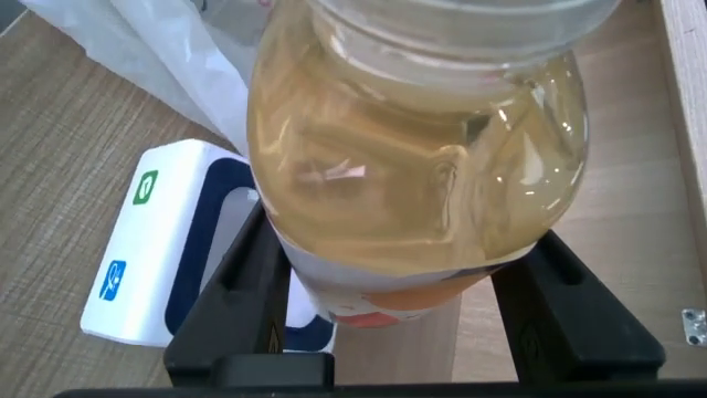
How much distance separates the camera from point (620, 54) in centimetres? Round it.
~38 centimeters
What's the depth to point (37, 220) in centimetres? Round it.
~15 centimeters
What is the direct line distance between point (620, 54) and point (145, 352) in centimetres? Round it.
~49 centimeters
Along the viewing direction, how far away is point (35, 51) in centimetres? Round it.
~16 centimeters
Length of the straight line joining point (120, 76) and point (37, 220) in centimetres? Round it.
~8 centimeters
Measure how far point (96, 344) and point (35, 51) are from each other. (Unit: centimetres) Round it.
~13 centimeters
